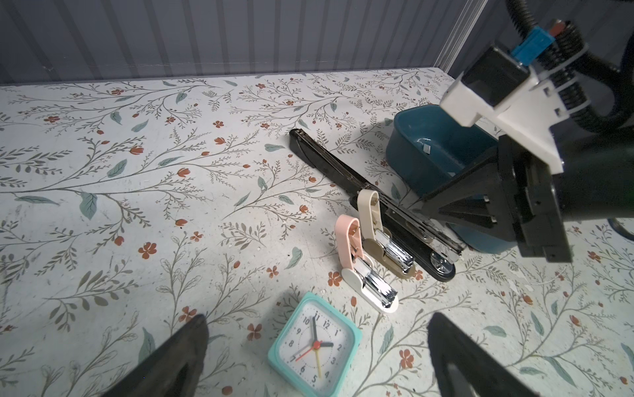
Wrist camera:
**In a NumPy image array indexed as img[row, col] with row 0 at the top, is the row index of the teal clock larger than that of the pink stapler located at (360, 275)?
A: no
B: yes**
B

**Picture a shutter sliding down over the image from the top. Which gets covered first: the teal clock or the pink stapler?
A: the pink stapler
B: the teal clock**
A

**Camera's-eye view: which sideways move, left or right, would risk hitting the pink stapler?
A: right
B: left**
A

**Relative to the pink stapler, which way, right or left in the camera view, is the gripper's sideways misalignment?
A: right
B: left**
B

